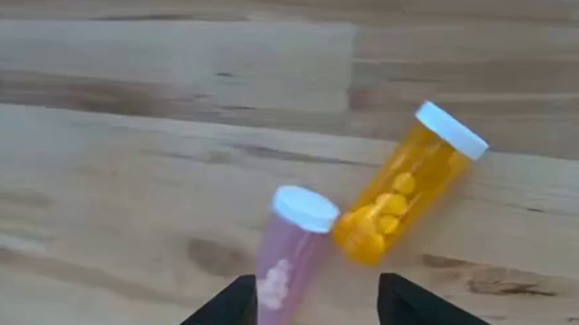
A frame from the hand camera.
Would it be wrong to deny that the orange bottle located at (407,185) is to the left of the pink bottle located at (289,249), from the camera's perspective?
No
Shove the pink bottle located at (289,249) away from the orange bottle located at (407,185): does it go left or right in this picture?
Left
